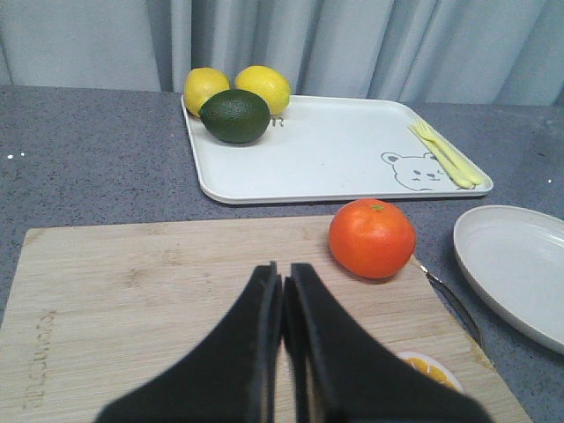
**Question:** Which way should a virtual pan shift the view, right or left, so that the plate at (508,246) drifts toward the edge?
1) right
2) left
**Answer:** 2

**Question:** If the gripper is at the image centre, which way, left or right, must it move in the image to reach the glossy red-orange orange at (373,238)?
1) right
2) left
**Answer:** 1

**Question:** Suppose two grippers wait at opposite side edges of the image. Which one, left or right, has the longer reach to the plate at (508,246)?
1) left
2) right
**Answer:** 1

